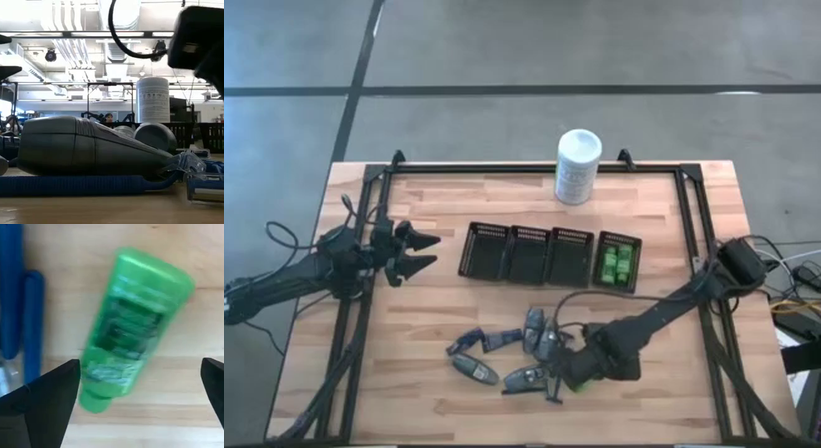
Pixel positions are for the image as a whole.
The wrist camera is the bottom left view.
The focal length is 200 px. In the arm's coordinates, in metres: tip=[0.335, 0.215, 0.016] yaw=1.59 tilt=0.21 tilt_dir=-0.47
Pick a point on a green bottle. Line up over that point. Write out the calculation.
Green bottle: pixel (133, 331)
Spot straight below the gripper: (146, 364)
Error right in the image ≈ -0.007 m
Error up in the image ≈ 0.022 m
Image right, in the arm's axes = (cos(yaw), sin(yaw)) = (cos(1.59), sin(1.59)) = (-0.019, 1.000)
Image up, in the arm's axes = (-sin(yaw), cos(yaw)) = (-1.000, -0.019)
Move = error right × image right + error up × image up = -0.007 × (-0.019, 1.000) + 0.022 × (-1.000, -0.019) = (-0.022, -0.007) m
Goal = tip + move = (0.335, 0.215) + (-0.022, -0.007) = (0.313, 0.208) m
Distance to move = √((-0.022)² + (-0.007)²) = 0.023 m
Already lined up (within 0.02 m)? 0.023 ≥ 0.02, so no
